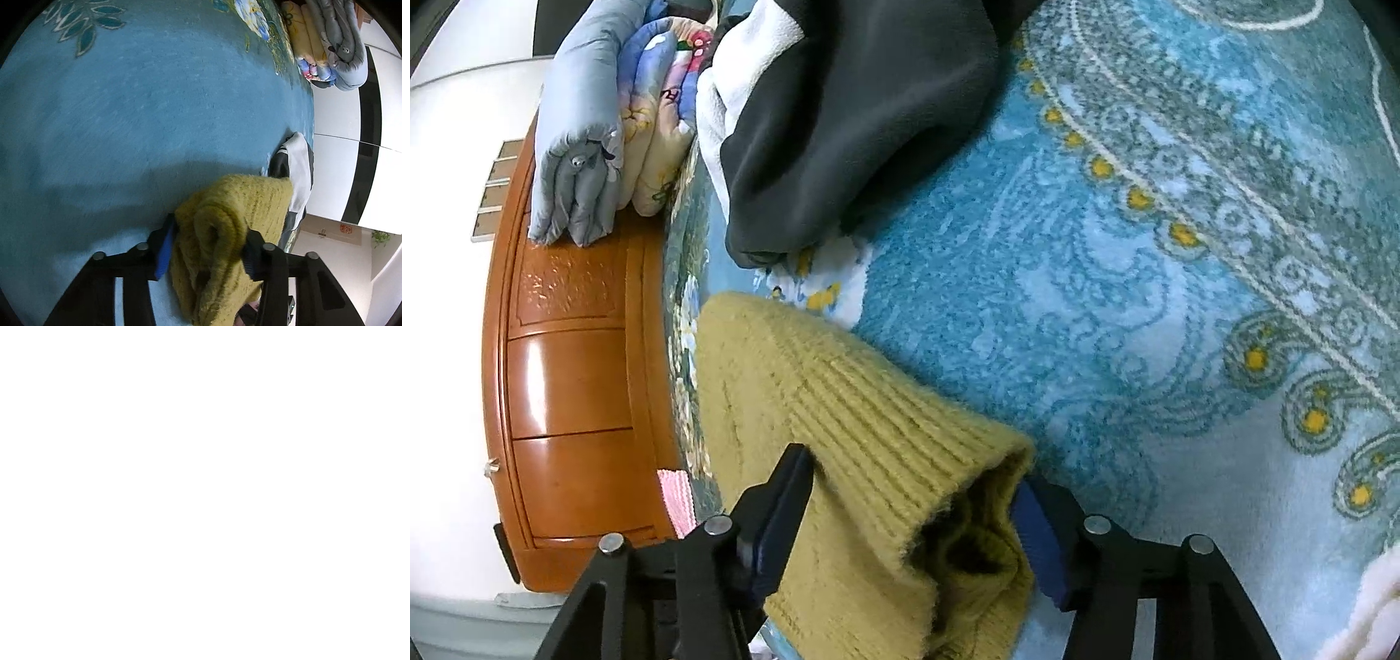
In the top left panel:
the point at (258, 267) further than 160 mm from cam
No
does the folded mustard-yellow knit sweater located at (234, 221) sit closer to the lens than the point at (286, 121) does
Yes
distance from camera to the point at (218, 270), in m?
0.094 m or so.
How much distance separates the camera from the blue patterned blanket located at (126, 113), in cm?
Looks like 8.7 cm.
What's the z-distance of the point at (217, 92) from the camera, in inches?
Its depth is about 6.0 in.
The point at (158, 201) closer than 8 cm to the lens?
No
